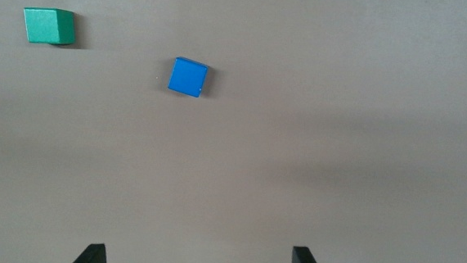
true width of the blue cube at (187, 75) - 5.0 cm
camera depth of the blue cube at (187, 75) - 48.6 cm
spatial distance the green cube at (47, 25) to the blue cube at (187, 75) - 21.6 cm
